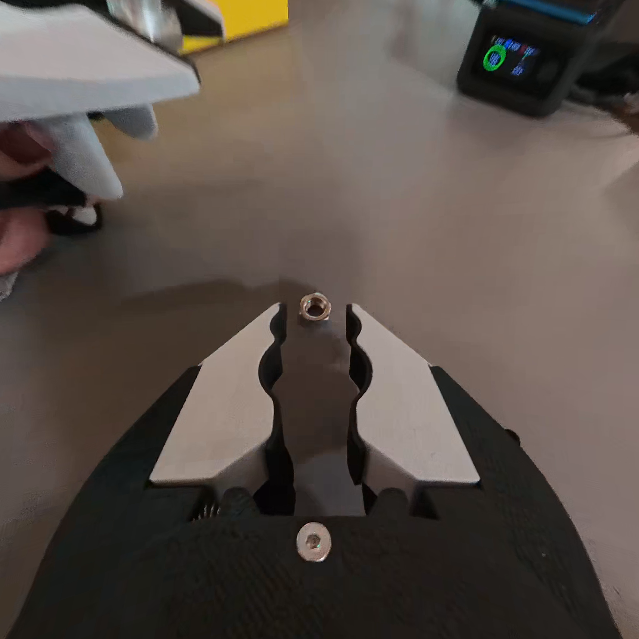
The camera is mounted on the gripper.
Who is nearer to the camera, pixel (8, 278) or pixel (143, 399)?
Pixel (143, 399)
What's nearer the camera in this picture, pixel (423, 347) or pixel (390, 499)?
Pixel (390, 499)
Pixel (321, 439) and pixel (395, 407): which of them is farther from the lens?
Pixel (321, 439)
Does pixel (74, 171) lie beyond 1.8 inches of the camera?
Yes
Distance from pixel (390, 499) to pixel (395, 407)? Roughly is fine.
Around 1 inch
How far do you reckon pixel (143, 399) is from pixel (8, 278)? Roughly is fine.
Around 5 inches
